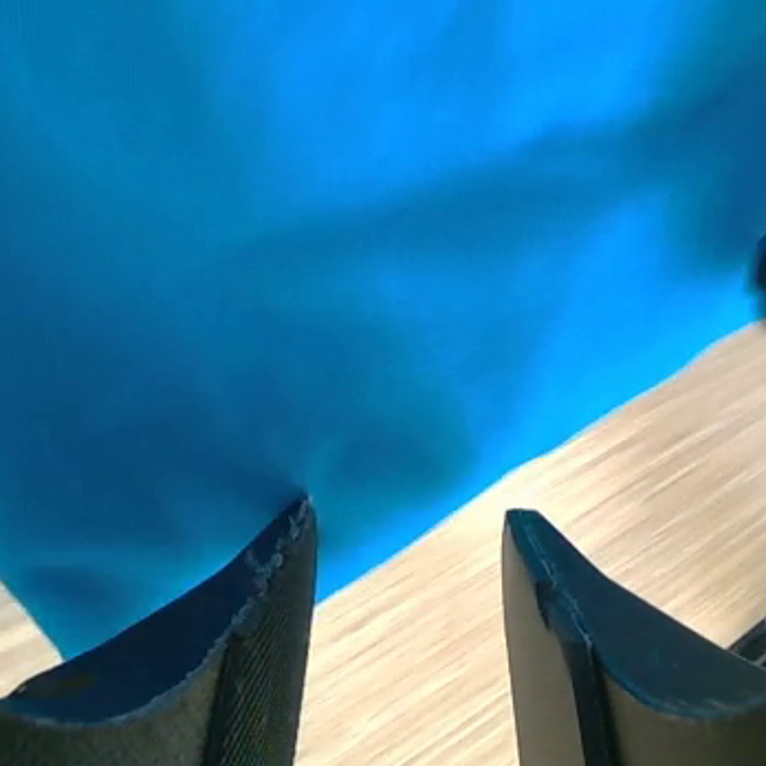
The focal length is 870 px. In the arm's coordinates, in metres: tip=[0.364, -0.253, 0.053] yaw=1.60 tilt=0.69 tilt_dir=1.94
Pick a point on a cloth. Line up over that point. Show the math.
Cloth: pixel (190, 201)
Going straight down, the gripper lands at: (330, 437)
Error right in the image ≈ -0.017 m
Error up in the image ≈ 0.051 m
Image right, in the arm's axes = (cos(yaw), sin(yaw)) = (cos(1.60), sin(1.60)) = (-0.029, 1.000)
Image up, in the arm's axes = (-sin(yaw), cos(yaw)) = (-1.000, -0.029)
Move = error right × image right + error up × image up = -0.017 × (-0.029, 1.000) + 0.051 × (-1.000, -0.029) = (-0.051, -0.018) m
Goal = tip + move = (0.364, -0.253) + (-0.051, -0.018) = (0.313, -0.271) m
Length of the move = √((-0.051)² + (-0.018)²) = 0.054 m
Already lined up (within 0.02 m)? 0.054 ≥ 0.02, so no
